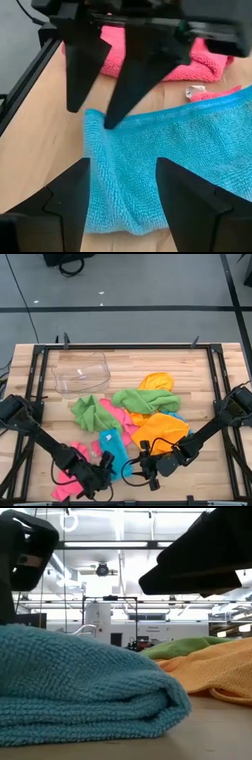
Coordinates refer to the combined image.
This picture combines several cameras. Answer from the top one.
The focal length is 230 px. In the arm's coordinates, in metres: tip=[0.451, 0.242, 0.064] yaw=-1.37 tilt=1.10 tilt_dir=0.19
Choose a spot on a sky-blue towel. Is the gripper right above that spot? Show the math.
Sky-blue towel: pixel (191, 161)
Where the gripper would land: (120, 212)
Gap right in the image ≈ 0.062 m
Gap up in the image ≈ 0.047 m
Image right, in the arm's axes = (cos(yaw), sin(yaw)) = (cos(-1.37), sin(-1.37)) = (0.199, -0.980)
Image up, in the arm's axes = (-sin(yaw), cos(yaw)) = (0.980, 0.199)
Move = gap right × image right + gap up × image up = 0.062 × (0.199, -0.980) + 0.047 × (0.980, 0.199) = (0.058, -0.051) m
Target = tip + move = (0.451, 0.242) + (0.058, -0.051) = (0.509, 0.191) m
Length of the move = √(0.058² + (-0.051)²) = 0.077 m
Lined up (within 0.02 m)? 0.077 ≥ 0.02, so no
